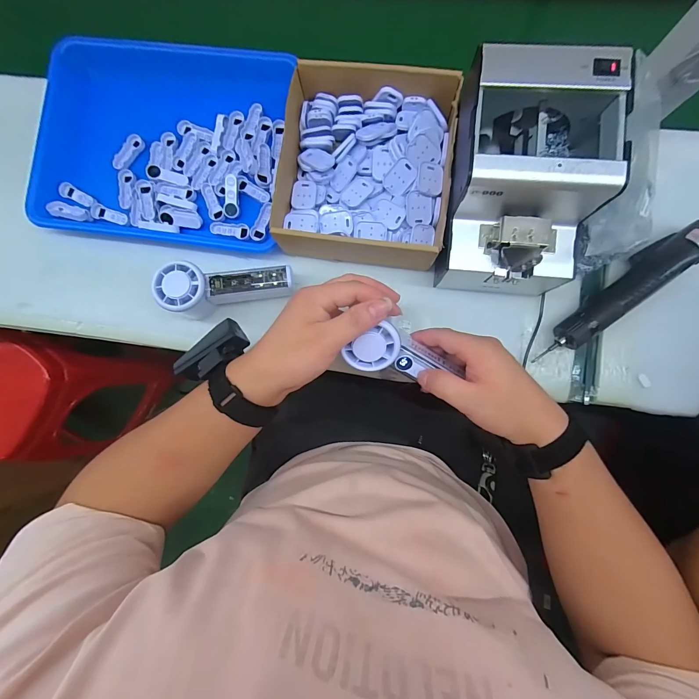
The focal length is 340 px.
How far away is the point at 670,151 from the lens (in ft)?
1.326

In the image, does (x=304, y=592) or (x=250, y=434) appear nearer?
(x=304, y=592)

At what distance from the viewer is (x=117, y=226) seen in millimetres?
444

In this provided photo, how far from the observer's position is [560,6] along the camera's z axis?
0.718m

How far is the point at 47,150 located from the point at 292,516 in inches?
21.41

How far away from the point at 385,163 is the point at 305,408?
346 millimetres

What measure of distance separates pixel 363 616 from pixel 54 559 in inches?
8.50

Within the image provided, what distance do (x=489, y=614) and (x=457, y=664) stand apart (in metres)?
0.047

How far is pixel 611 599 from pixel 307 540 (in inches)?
9.93

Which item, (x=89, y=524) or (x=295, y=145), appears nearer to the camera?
(x=89, y=524)

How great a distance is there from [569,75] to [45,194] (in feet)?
1.954

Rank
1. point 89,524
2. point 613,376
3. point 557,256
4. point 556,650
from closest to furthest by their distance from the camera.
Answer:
point 556,650, point 89,524, point 557,256, point 613,376

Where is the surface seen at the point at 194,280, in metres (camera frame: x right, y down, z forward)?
(-0.174, -0.078, 0.378)

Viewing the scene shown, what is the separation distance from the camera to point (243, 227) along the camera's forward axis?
0.429 metres

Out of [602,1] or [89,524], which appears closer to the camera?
[89,524]

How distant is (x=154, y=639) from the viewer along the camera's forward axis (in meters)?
0.166

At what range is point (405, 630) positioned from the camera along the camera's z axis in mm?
210

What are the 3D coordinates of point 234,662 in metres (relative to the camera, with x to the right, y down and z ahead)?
(-0.056, 0.152, 0.163)

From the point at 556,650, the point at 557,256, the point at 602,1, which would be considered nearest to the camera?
the point at 556,650

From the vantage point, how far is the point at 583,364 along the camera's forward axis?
0.405 m

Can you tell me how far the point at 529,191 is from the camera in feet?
1.051

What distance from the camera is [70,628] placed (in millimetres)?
173

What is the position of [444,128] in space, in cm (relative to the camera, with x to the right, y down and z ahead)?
(10.8, -25.1, 38.2)
